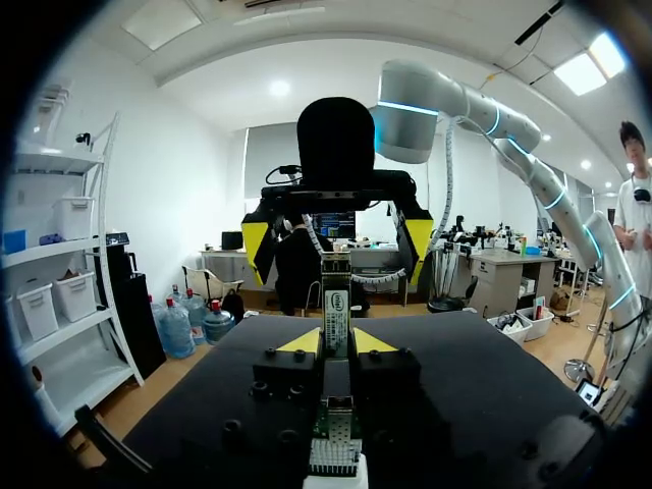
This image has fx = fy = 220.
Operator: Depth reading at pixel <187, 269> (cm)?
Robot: approx. 176 cm
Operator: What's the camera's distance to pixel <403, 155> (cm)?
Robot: approx. 28 cm
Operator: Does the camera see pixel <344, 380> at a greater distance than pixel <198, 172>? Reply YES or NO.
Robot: NO
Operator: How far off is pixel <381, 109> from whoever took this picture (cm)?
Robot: approx. 26 cm
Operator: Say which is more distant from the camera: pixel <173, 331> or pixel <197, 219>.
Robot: pixel <197, 219>
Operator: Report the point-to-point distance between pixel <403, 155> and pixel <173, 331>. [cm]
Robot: approx. 183 cm
